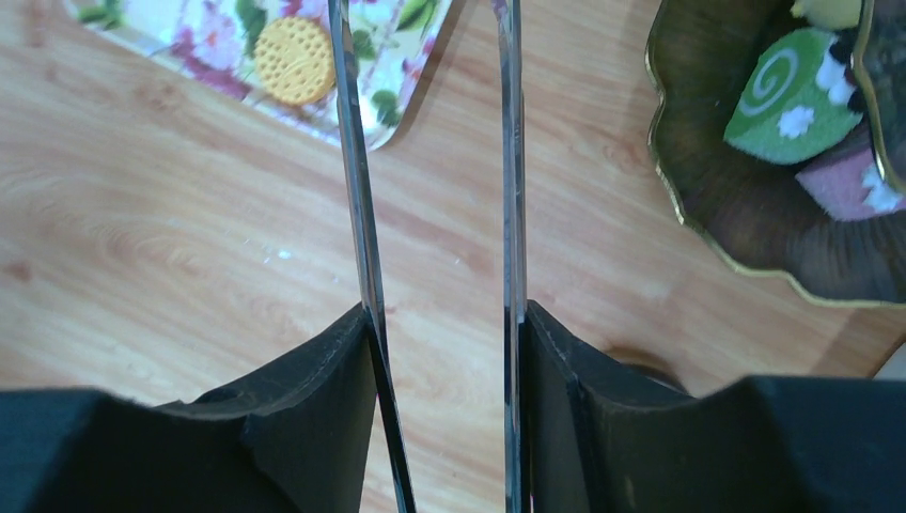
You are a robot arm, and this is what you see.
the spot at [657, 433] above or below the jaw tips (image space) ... below
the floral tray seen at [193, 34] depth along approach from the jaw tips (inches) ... 7.7
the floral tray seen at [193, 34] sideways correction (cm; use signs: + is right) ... -14.9
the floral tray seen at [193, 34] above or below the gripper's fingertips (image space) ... above
